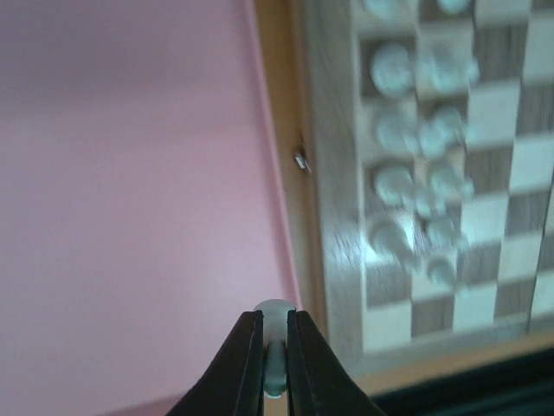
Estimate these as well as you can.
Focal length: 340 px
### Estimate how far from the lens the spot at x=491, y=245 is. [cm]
About 20.5 cm

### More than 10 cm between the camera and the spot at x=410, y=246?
Yes

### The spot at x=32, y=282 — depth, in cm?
About 18.8 cm

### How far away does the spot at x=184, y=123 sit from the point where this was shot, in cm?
About 17.5 cm

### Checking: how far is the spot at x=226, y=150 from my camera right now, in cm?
About 18.3 cm

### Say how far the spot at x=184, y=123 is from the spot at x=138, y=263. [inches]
About 3.3 in

